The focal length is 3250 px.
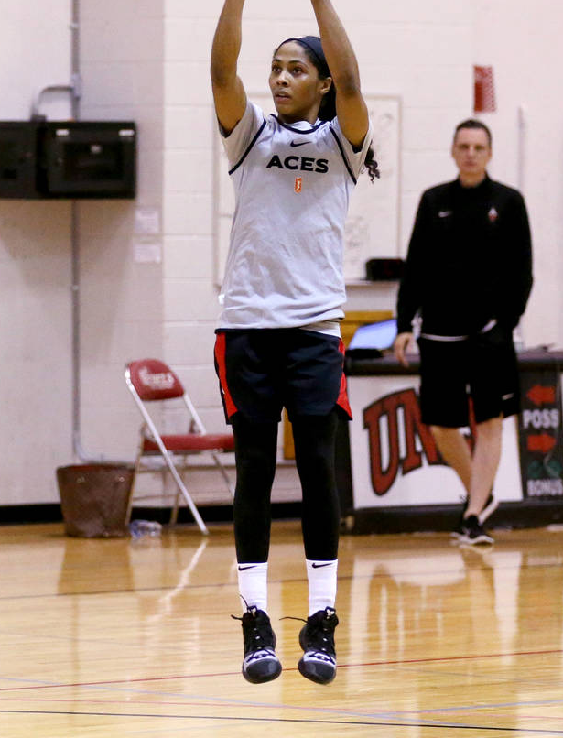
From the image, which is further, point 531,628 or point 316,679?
point 531,628

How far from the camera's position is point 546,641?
10.6 meters

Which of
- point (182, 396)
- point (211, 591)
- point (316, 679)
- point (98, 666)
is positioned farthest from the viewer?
point (182, 396)

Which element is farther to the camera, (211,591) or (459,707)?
(211,591)

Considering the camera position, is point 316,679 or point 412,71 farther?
point 412,71

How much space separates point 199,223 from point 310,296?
1110 cm

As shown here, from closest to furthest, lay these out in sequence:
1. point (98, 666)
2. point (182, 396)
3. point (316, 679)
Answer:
point (316, 679)
point (98, 666)
point (182, 396)

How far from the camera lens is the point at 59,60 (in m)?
19.4

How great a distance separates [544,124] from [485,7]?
888 millimetres

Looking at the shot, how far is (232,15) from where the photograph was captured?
780cm

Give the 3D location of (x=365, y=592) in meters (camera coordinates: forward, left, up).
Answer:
(13.08, -0.34, -0.90)

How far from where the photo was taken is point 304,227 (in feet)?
26.6

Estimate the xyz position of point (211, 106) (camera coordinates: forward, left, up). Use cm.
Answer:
(1915, 41, 155)

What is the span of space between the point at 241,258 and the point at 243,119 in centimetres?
35

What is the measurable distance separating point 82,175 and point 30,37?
104cm

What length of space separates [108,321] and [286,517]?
65.3 inches

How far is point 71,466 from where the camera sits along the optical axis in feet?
58.3

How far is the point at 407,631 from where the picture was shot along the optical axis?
11.1m

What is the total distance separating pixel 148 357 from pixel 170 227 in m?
0.78

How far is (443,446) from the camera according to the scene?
53.0ft

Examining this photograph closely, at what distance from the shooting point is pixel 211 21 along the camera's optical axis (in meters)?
19.0

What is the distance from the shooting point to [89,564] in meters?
15.4

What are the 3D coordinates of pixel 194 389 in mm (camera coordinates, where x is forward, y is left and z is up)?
(19192, 513, -122)
